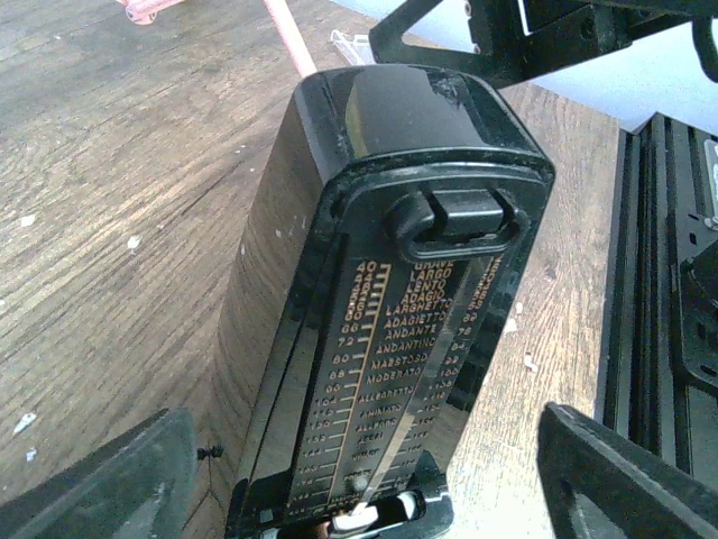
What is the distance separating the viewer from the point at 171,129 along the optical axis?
359 mm

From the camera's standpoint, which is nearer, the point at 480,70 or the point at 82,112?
the point at 480,70

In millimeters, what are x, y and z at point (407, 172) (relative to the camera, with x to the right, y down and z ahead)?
(6, -14, 60)

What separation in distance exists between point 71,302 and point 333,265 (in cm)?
24.3

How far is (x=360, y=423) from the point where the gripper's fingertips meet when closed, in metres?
0.011

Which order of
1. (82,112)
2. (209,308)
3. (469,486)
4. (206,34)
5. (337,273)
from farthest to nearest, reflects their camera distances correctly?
(206,34) > (82,112) > (209,308) > (469,486) > (337,273)

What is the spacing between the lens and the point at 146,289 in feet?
0.863

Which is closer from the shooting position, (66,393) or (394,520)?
(394,520)

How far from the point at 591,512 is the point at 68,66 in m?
0.486

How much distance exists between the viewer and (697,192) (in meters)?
0.464

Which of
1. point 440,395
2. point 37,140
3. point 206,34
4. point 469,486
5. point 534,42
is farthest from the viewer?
point 206,34

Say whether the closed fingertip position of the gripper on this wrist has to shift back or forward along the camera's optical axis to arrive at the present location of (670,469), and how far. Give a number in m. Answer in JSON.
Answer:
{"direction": "back", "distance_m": 0.031}

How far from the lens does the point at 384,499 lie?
0.145 meters

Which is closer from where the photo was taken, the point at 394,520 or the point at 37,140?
the point at 394,520

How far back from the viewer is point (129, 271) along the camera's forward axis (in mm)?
268

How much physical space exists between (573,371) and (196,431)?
23.4 cm

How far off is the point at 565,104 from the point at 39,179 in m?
0.540

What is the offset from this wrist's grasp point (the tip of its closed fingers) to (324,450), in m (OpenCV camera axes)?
(-0.010, 0.010, 0.014)

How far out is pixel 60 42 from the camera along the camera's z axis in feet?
1.326

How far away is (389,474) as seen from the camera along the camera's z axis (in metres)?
0.133

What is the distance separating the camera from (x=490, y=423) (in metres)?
0.253

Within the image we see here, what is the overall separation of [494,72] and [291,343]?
0.622 ft

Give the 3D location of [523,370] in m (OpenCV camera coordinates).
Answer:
(0.102, 0.062, 0.281)

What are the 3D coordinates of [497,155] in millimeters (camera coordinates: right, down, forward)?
(19, -17, 64)

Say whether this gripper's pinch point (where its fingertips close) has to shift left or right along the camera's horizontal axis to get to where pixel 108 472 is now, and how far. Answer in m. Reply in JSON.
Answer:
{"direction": "left", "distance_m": 0.038}

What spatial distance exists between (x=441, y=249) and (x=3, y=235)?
30.8 cm

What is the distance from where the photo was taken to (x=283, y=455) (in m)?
0.108
